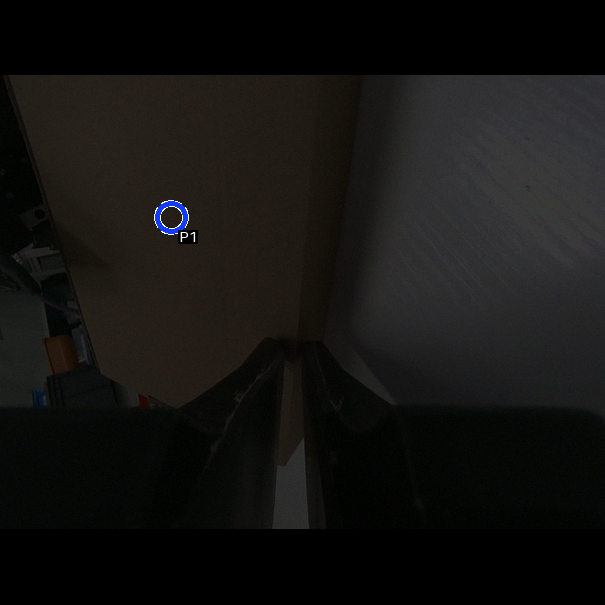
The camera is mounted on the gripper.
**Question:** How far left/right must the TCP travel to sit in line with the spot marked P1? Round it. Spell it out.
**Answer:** Left: five centimetres.

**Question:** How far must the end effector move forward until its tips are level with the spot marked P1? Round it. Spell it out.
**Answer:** Four centimetres.

